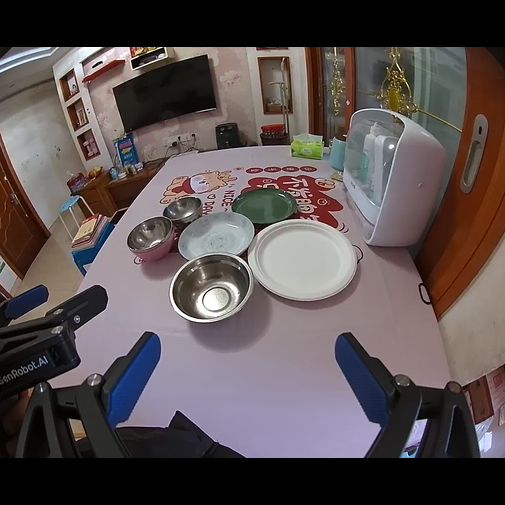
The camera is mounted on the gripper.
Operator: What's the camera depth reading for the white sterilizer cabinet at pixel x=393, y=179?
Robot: 319 millimetres
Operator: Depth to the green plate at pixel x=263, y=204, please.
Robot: 601 millimetres
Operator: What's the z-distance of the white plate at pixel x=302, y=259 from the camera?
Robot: 454 millimetres
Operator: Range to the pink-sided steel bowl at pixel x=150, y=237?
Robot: 502 millimetres
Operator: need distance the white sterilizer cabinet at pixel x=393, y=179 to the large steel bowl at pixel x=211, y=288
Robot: 407 millimetres
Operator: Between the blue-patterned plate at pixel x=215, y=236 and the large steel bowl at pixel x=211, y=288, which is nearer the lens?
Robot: the large steel bowl
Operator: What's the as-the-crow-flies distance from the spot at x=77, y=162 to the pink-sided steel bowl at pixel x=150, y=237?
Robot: 2999 millimetres
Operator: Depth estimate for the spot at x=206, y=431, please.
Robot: 235 millimetres
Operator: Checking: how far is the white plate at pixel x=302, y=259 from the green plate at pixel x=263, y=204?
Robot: 220 millimetres
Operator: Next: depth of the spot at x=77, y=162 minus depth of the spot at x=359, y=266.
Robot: 1685 millimetres
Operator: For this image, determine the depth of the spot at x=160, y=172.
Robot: 934 millimetres
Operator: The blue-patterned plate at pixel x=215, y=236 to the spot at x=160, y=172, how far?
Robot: 642 millimetres
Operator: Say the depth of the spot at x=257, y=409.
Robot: 258 millimetres
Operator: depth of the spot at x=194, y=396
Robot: 277 millimetres
